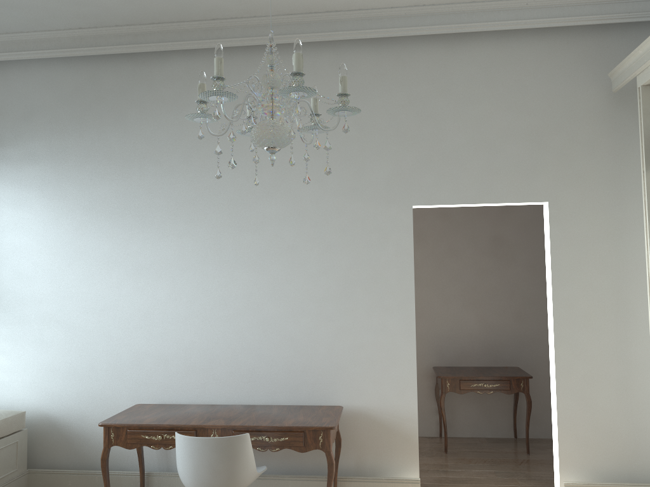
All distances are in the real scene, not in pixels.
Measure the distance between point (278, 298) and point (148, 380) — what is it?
3.62 feet

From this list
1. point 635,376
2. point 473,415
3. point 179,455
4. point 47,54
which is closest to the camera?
point 179,455

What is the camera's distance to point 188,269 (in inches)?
158

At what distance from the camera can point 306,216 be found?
395cm

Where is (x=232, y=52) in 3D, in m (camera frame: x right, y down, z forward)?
(-0.68, -1.39, 4.09)

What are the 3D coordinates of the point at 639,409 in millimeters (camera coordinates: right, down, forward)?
(2030, 1071, 3633)

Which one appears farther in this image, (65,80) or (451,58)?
(65,80)

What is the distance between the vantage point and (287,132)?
1.99 meters

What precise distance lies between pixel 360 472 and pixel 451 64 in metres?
2.86

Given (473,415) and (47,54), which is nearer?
(47,54)

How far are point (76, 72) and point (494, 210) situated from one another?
3.80 m

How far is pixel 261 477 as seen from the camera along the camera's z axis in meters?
3.78

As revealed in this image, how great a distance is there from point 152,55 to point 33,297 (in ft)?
6.50

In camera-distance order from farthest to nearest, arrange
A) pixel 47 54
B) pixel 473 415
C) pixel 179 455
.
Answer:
pixel 473 415, pixel 47 54, pixel 179 455

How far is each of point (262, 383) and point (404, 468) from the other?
111cm

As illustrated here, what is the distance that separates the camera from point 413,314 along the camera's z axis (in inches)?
151

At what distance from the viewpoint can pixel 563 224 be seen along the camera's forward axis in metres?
3.76

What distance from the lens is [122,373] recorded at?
4.03 metres

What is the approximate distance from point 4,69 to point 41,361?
223 cm

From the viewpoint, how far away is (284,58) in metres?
4.04

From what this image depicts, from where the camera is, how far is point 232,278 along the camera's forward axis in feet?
13.1

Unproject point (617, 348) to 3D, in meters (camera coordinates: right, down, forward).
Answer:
(1.91, 0.69, 3.67)
